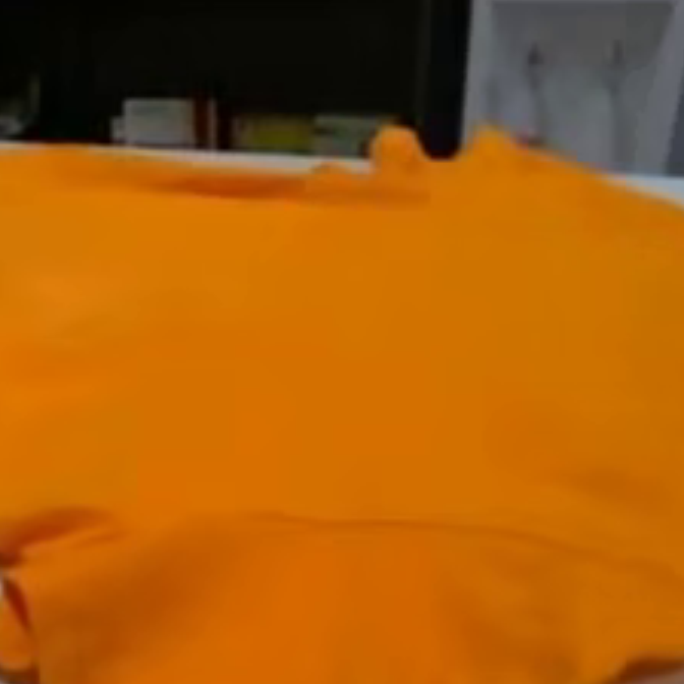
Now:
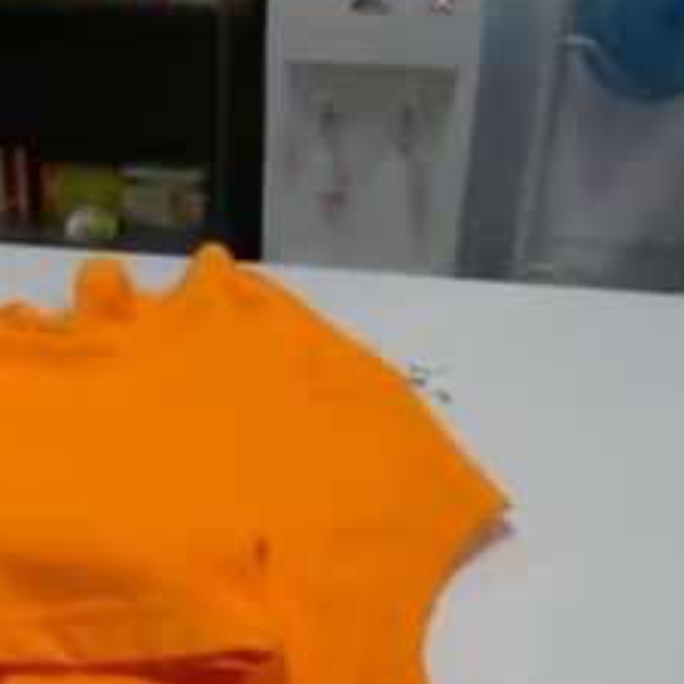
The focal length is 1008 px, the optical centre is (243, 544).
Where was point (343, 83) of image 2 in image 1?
[551, 23]
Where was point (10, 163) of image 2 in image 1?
[202, 114]
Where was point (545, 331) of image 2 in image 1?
out of view
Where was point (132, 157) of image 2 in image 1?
[325, 105]
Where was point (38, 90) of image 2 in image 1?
[232, 42]
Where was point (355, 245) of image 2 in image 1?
hidden
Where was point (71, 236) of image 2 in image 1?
hidden
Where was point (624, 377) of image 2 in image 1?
out of view
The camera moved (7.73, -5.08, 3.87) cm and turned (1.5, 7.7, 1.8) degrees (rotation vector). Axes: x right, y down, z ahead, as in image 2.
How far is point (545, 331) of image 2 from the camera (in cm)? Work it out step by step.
Match in image 1: out of view, so can't triangulate
Depth by eye ≈ 52.5 cm
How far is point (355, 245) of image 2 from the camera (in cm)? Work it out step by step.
Match in image 1: hidden, so can't triangulate
Depth by eye ≈ 155.3 cm
